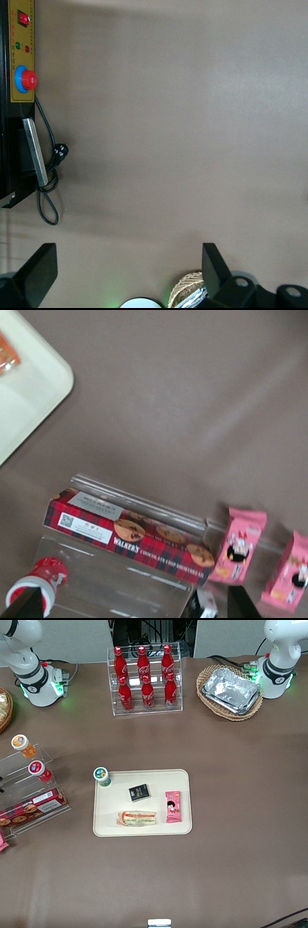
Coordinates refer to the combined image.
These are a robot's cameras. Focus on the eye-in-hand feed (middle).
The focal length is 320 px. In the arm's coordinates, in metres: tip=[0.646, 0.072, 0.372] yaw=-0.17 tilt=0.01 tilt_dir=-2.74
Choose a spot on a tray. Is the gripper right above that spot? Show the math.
Tray: at (15, 416)
Spot straight below the gripper: (155, 482)
Error right in the image ≈ -0.225 m
Error up in the image ≈ 0.113 m
Image right, in the arm's axes = (cos(yaw), sin(yaw)) = (cos(-0.17), sin(-0.17)) = (0.986, -0.169)
Image up, in the arm's axes = (-sin(yaw), cos(yaw)) = (0.169, 0.986)
Move = error right × image right + error up × image up = -0.225 × (0.986, -0.169) + 0.113 × (0.169, 0.986) = (-0.203, 0.149) m
New position = tip + move = (0.646, 0.072) + (-0.203, 0.149) = (0.443, 0.221) m
Length of the move = √((-0.203)² + 0.149²) = 0.252 m
Lined up (within 0.02 m)? 0.252 ≥ 0.02, so no
